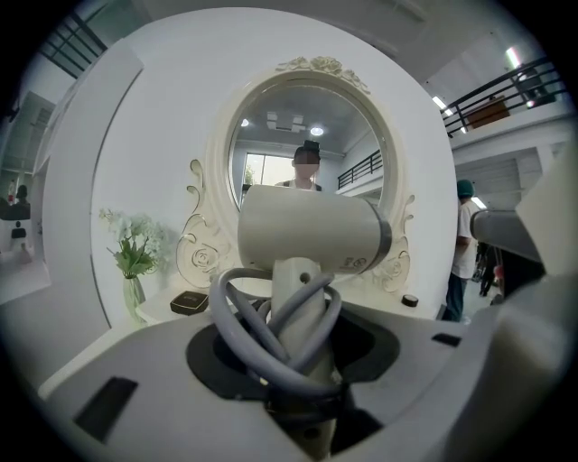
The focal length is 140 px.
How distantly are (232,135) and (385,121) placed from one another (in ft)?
1.441

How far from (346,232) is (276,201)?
0.056 meters

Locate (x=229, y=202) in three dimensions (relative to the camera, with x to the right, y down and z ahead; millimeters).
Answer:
(-132, -65, 274)

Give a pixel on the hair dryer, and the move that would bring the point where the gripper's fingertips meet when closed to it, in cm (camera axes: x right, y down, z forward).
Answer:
(307, 230), offset (0.3, -5.5, -1.6)

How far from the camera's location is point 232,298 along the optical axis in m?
0.078

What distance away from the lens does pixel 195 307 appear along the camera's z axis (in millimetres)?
207

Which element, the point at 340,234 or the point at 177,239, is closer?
the point at 340,234

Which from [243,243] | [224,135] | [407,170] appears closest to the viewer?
[243,243]

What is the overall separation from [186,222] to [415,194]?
0.644 metres

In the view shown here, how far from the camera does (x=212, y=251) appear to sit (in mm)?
277

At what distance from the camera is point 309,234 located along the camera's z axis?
0.094m

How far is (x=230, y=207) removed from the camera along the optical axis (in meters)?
0.275

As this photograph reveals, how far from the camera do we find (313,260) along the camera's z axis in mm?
98

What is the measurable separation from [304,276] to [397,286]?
42.9cm

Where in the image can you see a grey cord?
(244,345)

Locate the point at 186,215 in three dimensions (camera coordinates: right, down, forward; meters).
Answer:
(-0.242, -0.040, 0.268)

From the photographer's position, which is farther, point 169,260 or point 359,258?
point 169,260

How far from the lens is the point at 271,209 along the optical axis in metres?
0.094

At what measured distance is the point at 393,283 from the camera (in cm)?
33.9
